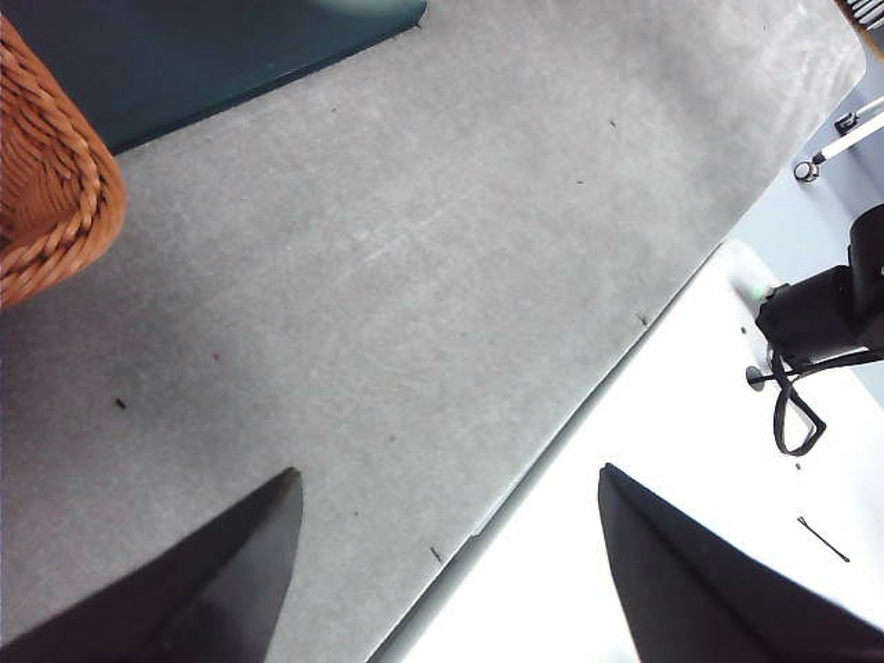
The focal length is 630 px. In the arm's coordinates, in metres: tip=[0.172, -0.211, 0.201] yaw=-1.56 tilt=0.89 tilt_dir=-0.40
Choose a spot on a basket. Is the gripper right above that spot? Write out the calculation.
Basket: at (62, 192)
Where the gripper would land: (272, 562)
Offset right in the picture ≈ -0.100 m
Offset up in the picture ≈ 0.118 m
Picture right, in the arm's axes = (cos(yaw), sin(yaw)) = (cos(-1.56), sin(-1.56)) = (0.011, -1.000)
Picture up, in the arm's axes = (-sin(yaw), cos(yaw)) = (1.000, 0.011)
Move = offset right * picture right + offset up * picture up = -0.100 * (0.011, -1.000) + 0.118 * (1.000, 0.011) = (0.117, 0.101) m
Goal = tip + move = (0.172, -0.211) + (0.117, 0.101) = (0.289, -0.110) m
Length of the move = sqrt(0.117^2 + 0.101^2) = 0.155 m
Lined up (within 0.02 m)? 0.155 >= 0.02, so no
